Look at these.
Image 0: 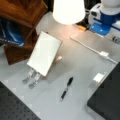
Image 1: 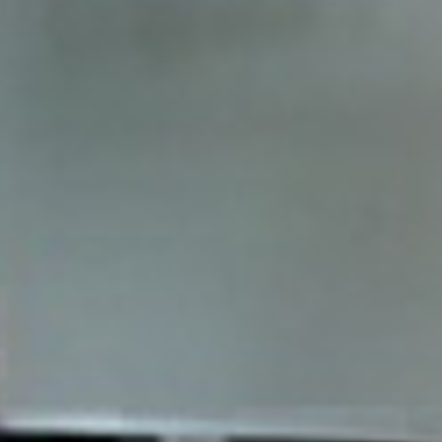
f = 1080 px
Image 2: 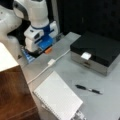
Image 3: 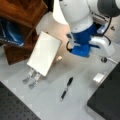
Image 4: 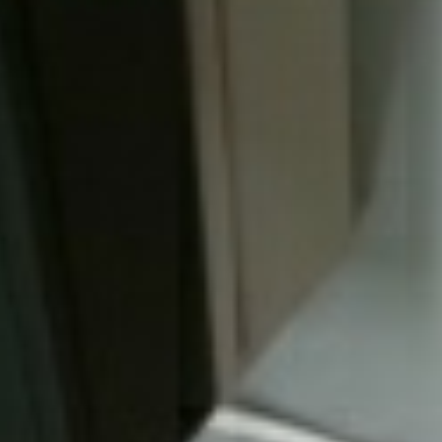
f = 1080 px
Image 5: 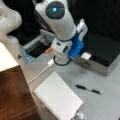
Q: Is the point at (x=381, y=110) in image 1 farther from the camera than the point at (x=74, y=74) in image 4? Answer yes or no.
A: yes
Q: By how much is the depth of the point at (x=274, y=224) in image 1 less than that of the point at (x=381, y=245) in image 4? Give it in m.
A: 0.054
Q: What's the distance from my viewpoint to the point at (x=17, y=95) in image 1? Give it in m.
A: 0.205
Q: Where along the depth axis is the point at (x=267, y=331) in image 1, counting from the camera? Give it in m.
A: 0.225
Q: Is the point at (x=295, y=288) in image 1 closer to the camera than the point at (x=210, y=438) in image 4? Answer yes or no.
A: yes
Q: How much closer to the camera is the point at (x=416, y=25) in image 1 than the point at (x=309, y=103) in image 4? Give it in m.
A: 0.035
